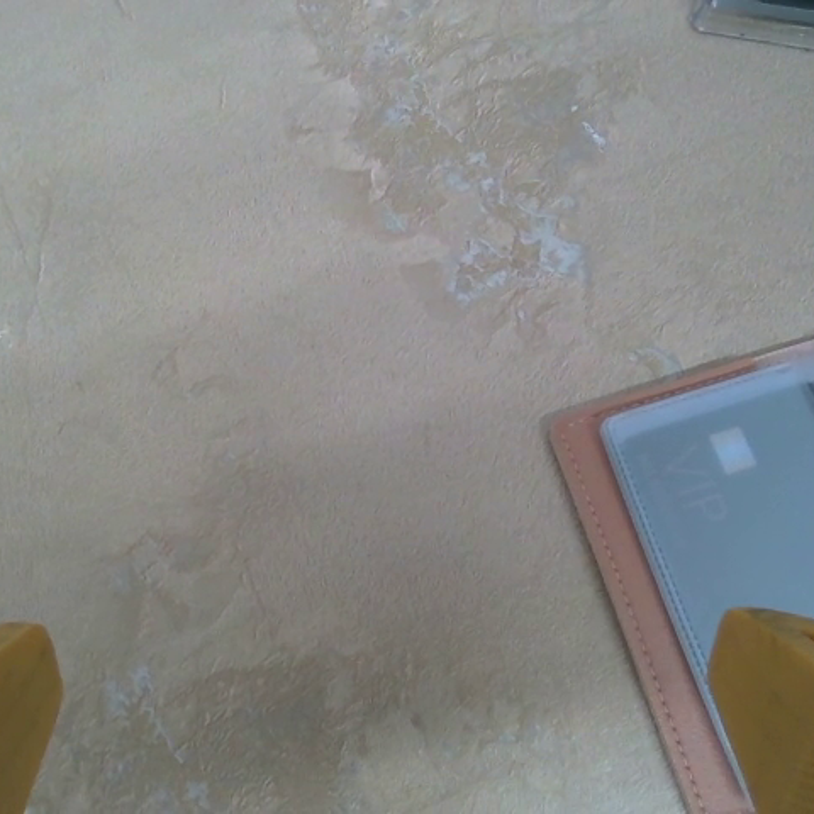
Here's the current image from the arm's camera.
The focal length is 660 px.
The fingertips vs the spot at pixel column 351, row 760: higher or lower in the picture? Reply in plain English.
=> The fingertips are higher in the picture.
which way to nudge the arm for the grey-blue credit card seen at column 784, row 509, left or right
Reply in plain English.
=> Horizontally, the grey-blue credit card seen at column 784, row 509 is offset from the gripper to the right.
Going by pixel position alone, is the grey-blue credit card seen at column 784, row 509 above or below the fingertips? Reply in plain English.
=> The grey-blue credit card seen at column 784, row 509 appears above the fingertips in the image.
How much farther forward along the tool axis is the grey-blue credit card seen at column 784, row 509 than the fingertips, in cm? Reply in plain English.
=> The forward offset of the grey-blue credit card seen at column 784, row 509 from the gripper's fingertips along the tool axis is 7 centimeters.
